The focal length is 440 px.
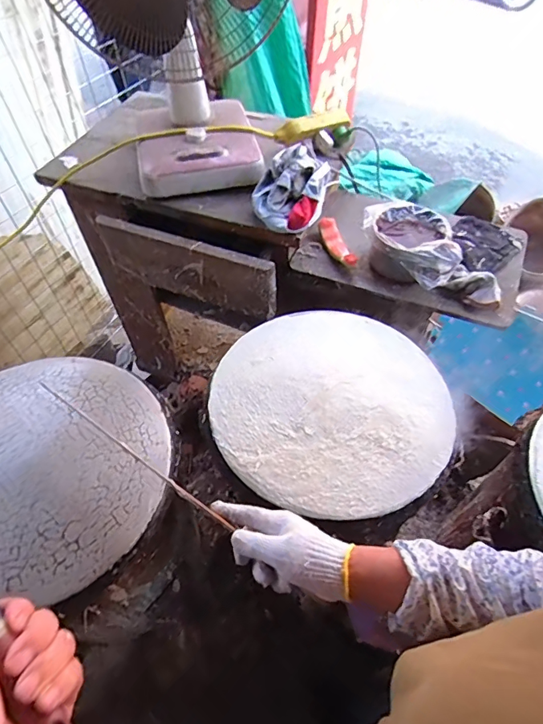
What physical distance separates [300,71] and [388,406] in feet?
4.24

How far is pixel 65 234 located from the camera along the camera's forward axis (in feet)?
4.68

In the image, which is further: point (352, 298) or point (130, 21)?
point (352, 298)

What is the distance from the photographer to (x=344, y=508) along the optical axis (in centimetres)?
59.3

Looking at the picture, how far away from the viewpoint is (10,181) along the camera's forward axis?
1.20m

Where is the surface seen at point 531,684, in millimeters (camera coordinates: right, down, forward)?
(145, 180, 246)

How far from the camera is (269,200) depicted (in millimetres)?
824

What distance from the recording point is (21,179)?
47.36 inches

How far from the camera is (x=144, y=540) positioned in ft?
1.91

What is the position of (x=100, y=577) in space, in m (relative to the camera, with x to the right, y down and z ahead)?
(-0.213, 0.267, 0.548)

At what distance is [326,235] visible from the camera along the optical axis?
3.004 feet

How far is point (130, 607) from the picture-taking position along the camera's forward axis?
764 millimetres

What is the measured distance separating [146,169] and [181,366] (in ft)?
2.30

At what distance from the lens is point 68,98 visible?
1.28 metres

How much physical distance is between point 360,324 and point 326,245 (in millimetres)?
219

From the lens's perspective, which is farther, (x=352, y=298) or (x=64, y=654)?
(x=352, y=298)

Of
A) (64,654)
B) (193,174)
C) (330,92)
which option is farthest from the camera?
(330,92)

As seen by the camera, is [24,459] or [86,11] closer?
[24,459]

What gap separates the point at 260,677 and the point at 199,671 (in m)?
0.17

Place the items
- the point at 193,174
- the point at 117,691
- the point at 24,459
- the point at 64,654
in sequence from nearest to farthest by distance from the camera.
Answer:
the point at 64,654 → the point at 24,459 → the point at 193,174 → the point at 117,691

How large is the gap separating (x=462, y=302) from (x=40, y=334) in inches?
50.05

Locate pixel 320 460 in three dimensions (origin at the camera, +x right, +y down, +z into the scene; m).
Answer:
(0.069, 0.141, 0.627)

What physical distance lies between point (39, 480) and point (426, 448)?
21.39 inches
